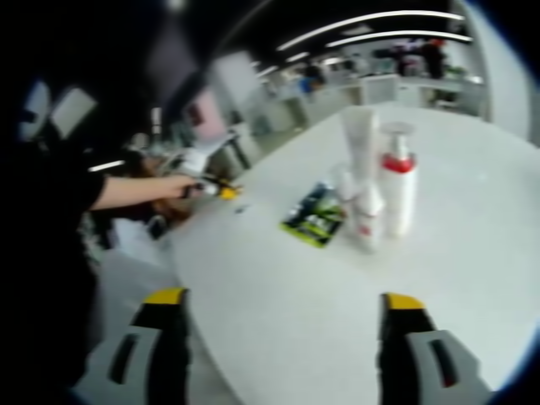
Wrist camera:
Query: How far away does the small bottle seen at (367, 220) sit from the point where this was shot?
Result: 19.8 cm
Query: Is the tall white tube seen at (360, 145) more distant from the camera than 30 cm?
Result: No
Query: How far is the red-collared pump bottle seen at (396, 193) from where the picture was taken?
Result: 18.6 cm
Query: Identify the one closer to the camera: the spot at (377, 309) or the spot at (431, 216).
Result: The spot at (377, 309)
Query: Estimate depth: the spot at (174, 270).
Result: 41.2 cm
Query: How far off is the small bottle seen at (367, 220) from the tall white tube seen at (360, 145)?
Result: 9.5 cm
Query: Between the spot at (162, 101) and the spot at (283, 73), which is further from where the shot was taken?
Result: The spot at (283, 73)
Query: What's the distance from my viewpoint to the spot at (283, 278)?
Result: 26.8 cm
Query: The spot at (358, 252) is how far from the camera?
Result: 24.9 cm
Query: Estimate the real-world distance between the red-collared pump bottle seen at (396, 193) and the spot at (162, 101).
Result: 108.0 cm
